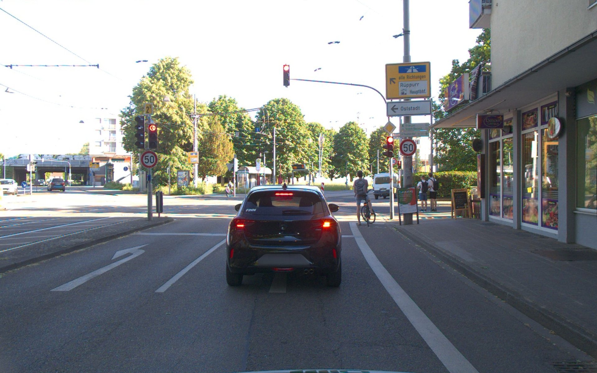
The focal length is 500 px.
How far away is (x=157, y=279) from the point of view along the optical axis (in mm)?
7721

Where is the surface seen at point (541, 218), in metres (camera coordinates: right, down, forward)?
(5.88, 0.82, 12.41)

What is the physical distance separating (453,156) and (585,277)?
119 ft

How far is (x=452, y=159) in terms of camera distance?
4333 centimetres

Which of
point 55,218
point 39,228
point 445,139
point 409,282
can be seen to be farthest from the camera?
point 445,139

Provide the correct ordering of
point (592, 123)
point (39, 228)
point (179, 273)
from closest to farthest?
point (179, 273)
point (592, 123)
point (39, 228)

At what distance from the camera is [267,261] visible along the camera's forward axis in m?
6.76

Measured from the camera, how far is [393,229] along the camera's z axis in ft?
53.7

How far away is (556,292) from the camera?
253 inches

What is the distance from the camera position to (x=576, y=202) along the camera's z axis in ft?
34.9

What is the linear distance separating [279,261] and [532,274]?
3815 millimetres

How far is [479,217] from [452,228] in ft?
15.4

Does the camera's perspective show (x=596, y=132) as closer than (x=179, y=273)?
No

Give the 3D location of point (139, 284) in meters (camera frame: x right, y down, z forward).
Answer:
(-2.36, 1.39, 7.25)

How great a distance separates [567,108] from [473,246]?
3.45 meters

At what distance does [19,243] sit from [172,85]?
50068 millimetres

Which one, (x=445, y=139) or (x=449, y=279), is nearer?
(x=449, y=279)

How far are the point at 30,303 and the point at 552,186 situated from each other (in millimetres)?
11614

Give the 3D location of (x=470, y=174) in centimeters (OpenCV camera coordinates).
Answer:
(1216, -60, 3652)

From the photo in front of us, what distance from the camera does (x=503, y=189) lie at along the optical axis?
603 inches

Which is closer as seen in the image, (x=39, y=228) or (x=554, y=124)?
(x=554, y=124)

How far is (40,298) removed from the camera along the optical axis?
6.46 metres

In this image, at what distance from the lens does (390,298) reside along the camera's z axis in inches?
265
